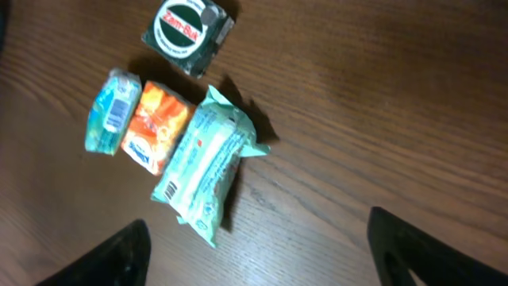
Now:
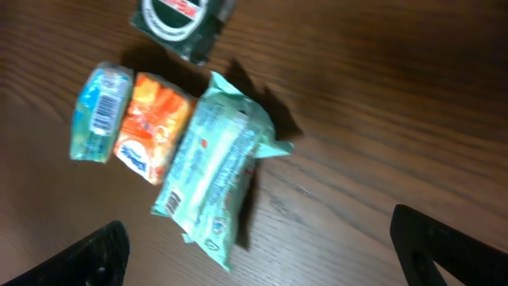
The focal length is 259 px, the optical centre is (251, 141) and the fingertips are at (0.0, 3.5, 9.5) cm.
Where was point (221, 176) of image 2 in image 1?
[211, 169]
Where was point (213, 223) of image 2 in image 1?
[204, 207]
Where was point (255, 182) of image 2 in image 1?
[239, 176]
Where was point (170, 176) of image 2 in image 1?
[169, 169]
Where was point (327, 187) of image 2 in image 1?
[295, 182]
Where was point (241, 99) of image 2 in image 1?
[231, 109]
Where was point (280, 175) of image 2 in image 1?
[259, 172]
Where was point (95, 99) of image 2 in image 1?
[110, 102]
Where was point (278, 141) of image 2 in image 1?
[258, 144]
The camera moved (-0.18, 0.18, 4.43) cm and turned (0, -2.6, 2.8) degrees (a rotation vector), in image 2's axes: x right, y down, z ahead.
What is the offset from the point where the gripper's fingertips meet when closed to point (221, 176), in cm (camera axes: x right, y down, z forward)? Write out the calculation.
Same point in image 1: (211, 169)
Lens distortion: small
Without the rotation = (211, 169) rotated by (0, 2.6, -2.8) degrees = (224, 170)
Parallax in y = 170 − 176 = -6 px, too small to triangulate
Estimated depth ≈ 16.8 cm
Right of the camera = (x − centre x) × depth / focal length = (221 − 251) × 16.8 / 259 = -1.9 cm
Down from the camera = (y − centre y) × depth / focal length = (176 − 141) × 16.8 / 259 = 2.3 cm
From the fingertips = (right, down, depth) − fingertips = (-1.9, 2.3, 16.8) − (0.0, 3.5, 9.5) = (-1.9, -1.2, 7.3) cm
Between the fingers? no
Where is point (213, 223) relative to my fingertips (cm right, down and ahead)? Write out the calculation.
Same point in image 1: (204, 207)
Lens distortion: small
Without the rotation = (204, 207) rotated by (0, 2.6, -2.8) degrees = (219, 208)
Parallax in y = 208 − 223 = -15 px
Pixels from centre = 208 − 141 = 67 px
Depth = (focal length × move down − pixels from centre × move ahead) / parallax = (259 × 0.18 − 67 × 4.43) / (-15) = (46.62 − 296.81) / (-15) = -250.19 / (-15) = 16.7 cm
Right of the camera = (x − centre x) × depth / focal length = (213 − 251) × 16.7 / 259 = -2.5 cm
Down from the camera = (y − centre y) × depth / focal length = (223 − 141) × 16.7 / 259 = 5.3 cm
From the fingertips = (right, down, depth) − fingertips = (-2.5, 5.3, 16.7) − (0.0, 3.5, 9.5) = (-2.5, 1.8, 7.2) cm
Between the fingers? no
